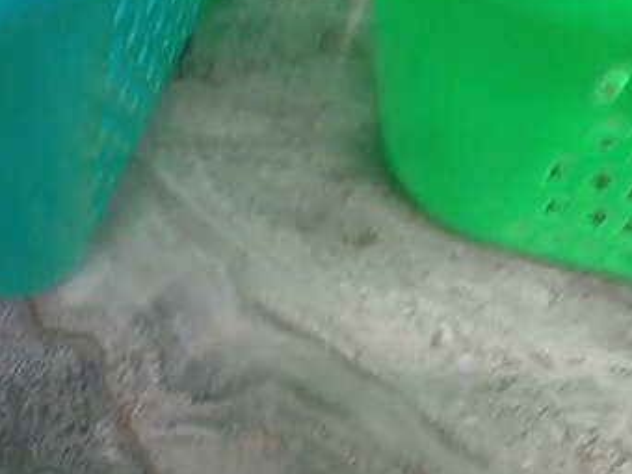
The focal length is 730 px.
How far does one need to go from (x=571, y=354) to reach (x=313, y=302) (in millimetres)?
58

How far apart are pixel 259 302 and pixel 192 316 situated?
0.050 feet

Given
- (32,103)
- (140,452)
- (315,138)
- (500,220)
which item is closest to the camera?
(32,103)

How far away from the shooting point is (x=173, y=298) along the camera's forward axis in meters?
0.162

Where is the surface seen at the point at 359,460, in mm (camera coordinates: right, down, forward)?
(8, 44, 144)

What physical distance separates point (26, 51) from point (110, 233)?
94 mm

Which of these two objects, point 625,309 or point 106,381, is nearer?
point 106,381

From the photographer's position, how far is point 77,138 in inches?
4.37

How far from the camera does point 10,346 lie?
15.0cm

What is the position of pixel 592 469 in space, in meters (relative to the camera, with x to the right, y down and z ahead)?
(0.055, 0.046, 0.149)

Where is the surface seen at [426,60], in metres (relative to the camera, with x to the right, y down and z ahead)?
(0.019, -0.031, 0.130)

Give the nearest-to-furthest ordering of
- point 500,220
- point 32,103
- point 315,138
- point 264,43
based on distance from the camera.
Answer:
point 32,103, point 500,220, point 315,138, point 264,43

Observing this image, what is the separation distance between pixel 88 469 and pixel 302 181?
87 mm

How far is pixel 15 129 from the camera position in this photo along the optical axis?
3.70 inches

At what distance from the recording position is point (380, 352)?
0.523 feet

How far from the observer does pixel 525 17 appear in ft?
0.337

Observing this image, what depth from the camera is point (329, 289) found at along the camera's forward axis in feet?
0.550

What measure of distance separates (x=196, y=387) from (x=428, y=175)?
0.068 meters

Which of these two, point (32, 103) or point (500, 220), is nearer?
point (32, 103)

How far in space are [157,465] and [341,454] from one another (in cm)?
3.6

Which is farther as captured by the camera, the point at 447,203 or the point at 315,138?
the point at 315,138

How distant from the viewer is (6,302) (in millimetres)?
157

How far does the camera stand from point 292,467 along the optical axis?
142 millimetres
